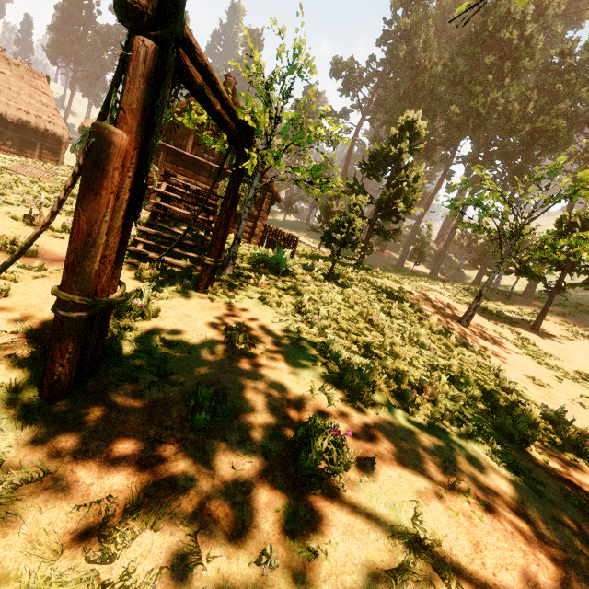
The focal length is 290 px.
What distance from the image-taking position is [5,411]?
8.14ft

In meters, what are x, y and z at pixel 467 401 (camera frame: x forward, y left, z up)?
(5.91, -3.46, -2.15)

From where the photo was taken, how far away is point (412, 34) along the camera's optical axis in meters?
37.9

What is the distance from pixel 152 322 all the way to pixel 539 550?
5.29 metres

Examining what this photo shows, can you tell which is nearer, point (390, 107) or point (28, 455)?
point (28, 455)

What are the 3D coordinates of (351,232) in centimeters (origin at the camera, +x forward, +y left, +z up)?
(1155, -222, 244)

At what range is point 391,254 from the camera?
143ft

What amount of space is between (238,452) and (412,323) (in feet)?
29.2

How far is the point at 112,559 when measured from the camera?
1.82 m

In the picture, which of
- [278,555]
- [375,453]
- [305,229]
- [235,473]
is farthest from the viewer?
[305,229]

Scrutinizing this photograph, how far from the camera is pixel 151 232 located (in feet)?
23.9

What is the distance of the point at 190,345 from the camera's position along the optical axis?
4.24 m

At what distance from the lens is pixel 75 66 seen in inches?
2425

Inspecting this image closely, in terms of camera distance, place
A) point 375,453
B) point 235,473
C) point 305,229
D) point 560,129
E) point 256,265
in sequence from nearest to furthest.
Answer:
point 235,473, point 375,453, point 256,265, point 560,129, point 305,229

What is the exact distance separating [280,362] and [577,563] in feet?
12.3

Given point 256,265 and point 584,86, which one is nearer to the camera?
point 256,265

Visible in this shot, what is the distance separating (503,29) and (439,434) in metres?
39.5

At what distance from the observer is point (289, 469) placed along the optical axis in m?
2.81

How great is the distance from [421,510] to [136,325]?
4122 mm

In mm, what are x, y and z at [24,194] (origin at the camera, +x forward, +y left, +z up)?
(9125, 8369, 3094)

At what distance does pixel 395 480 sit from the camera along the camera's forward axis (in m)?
3.04

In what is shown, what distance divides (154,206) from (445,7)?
6754 cm

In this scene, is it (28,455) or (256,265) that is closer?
(28,455)
